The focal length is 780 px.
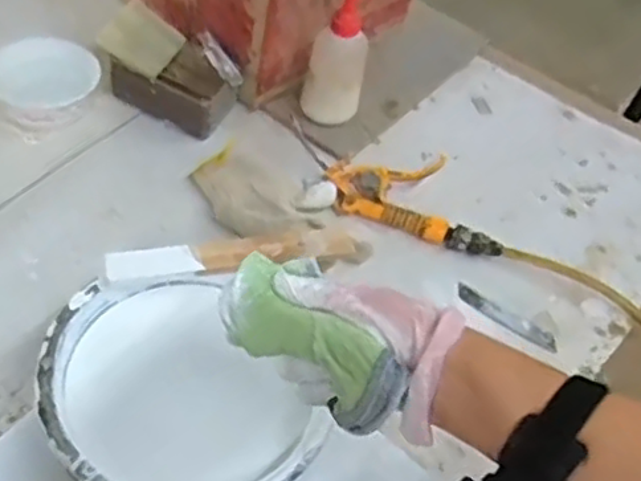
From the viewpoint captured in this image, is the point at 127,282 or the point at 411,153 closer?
the point at 127,282

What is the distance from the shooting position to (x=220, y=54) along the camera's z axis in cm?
82.9

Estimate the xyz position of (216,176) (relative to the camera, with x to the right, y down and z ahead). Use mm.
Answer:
(-105, -62, 778)

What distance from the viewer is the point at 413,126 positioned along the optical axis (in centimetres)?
90.9

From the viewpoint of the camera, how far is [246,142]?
840 mm

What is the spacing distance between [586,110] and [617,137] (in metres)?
0.054

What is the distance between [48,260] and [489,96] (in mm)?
545

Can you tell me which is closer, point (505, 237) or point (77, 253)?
point (77, 253)

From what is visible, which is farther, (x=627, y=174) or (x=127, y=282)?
(x=627, y=174)

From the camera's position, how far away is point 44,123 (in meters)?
0.795

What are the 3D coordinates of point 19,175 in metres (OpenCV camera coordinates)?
(-0.305, -0.065, 0.766)

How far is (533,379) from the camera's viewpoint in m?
0.444

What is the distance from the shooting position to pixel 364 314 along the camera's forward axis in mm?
457

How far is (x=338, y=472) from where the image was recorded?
2.021 ft

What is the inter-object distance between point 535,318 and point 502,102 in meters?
0.312

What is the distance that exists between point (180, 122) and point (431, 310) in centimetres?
46.0

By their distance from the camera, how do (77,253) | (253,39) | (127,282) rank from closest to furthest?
(127,282)
(77,253)
(253,39)

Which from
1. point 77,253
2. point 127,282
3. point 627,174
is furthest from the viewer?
point 627,174

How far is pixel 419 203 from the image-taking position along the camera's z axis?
82.3 centimetres

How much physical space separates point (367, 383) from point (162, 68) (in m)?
0.512

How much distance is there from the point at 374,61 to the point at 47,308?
1.584ft

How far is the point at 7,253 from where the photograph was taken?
0.709 m

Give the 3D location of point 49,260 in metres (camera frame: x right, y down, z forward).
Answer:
(-0.256, 0.019, 0.711)
